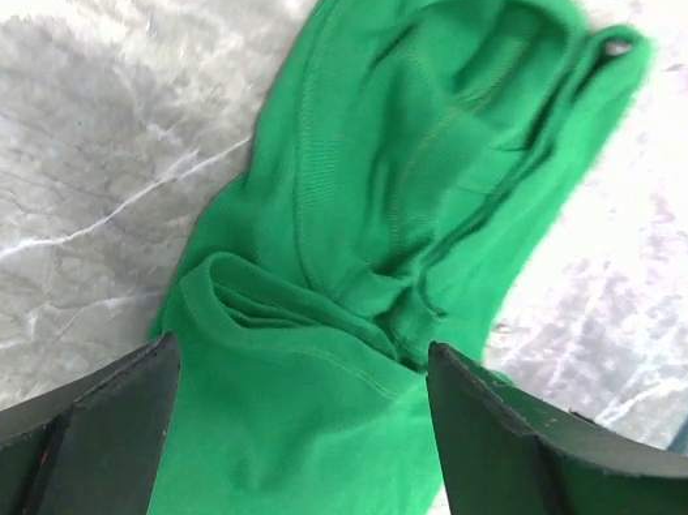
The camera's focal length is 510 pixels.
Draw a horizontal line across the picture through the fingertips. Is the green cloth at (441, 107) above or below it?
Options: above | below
above

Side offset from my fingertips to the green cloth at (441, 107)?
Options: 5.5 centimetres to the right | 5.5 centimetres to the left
5.5 centimetres to the right

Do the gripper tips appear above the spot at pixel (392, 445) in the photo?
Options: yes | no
yes

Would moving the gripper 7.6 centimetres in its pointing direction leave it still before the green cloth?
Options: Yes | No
Yes

